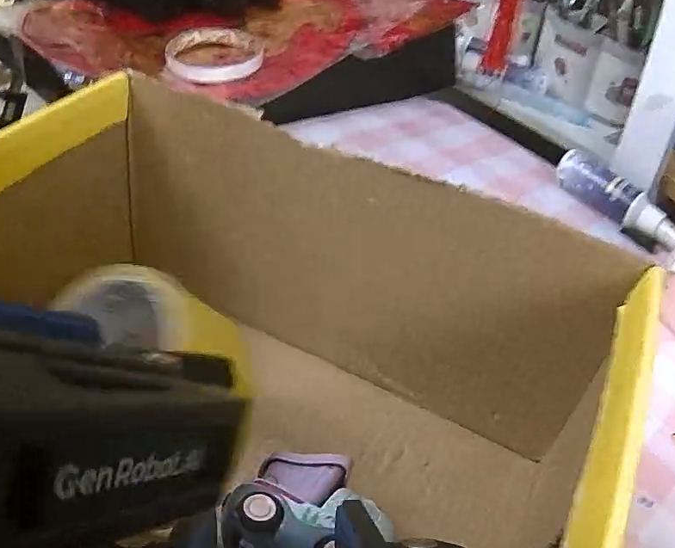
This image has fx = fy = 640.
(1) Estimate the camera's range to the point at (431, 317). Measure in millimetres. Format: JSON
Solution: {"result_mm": 264}
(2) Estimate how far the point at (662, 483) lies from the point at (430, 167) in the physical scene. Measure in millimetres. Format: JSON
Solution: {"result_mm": 297}
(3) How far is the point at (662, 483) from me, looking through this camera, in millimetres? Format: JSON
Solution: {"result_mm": 285}
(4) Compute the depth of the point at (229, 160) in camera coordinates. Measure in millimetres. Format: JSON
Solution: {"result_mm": 272}
